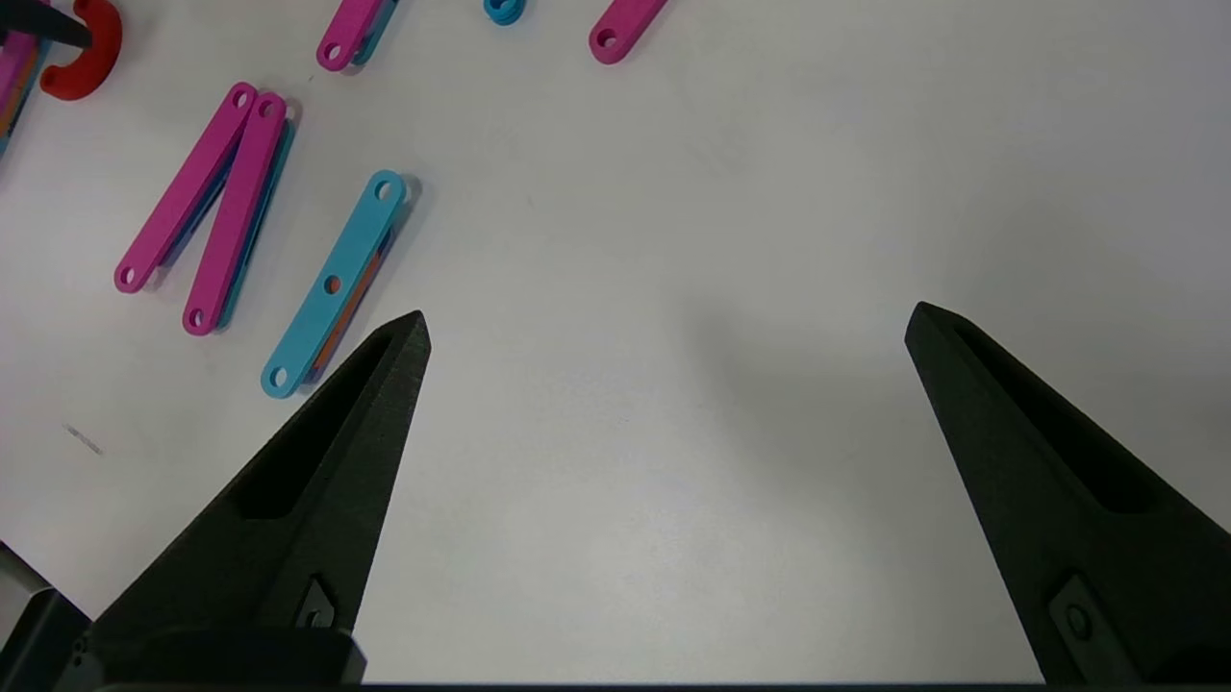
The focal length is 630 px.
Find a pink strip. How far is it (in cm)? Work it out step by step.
Pixel: (203, 164)
Edge pixels: (122, 291), (253, 87)
Size in pixels = √((253 − 122)² + (291 − 87)²) = 242 px
Physical size ≈ 12.9 cm
Distance from the camera = focal length × physical size / size in pixels = 630 × 12.9 / 242 = 33.6 cm
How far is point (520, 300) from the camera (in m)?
0.28
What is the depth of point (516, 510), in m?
0.26
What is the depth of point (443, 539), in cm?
26.8
